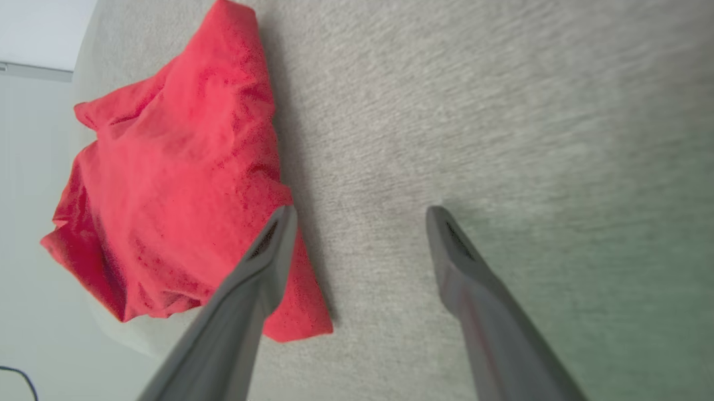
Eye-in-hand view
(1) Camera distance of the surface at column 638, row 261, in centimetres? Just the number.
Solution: 7.8
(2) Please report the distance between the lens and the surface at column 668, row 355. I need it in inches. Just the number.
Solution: 3.0
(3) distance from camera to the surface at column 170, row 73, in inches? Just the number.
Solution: 6.2
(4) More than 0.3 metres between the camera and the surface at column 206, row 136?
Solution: no
